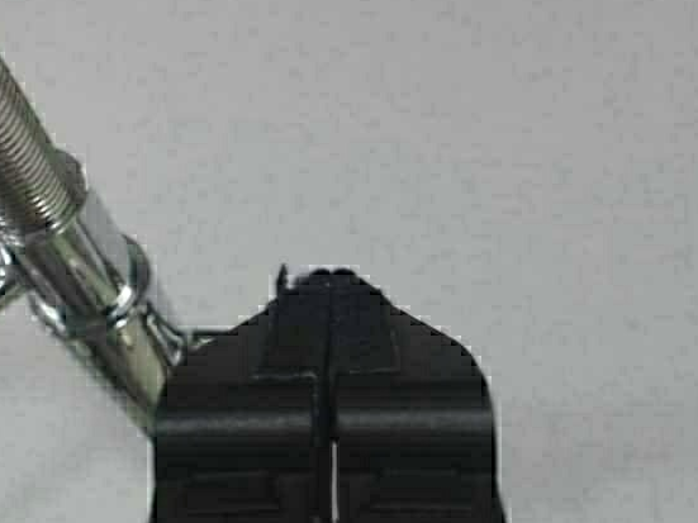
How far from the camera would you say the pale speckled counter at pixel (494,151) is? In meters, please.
0.603 m
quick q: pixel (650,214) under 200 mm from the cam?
no
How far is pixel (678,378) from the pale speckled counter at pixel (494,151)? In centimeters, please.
20.7 cm
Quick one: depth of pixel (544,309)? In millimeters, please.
537 mm
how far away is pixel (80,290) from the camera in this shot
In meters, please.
0.241 m
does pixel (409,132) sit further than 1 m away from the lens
no
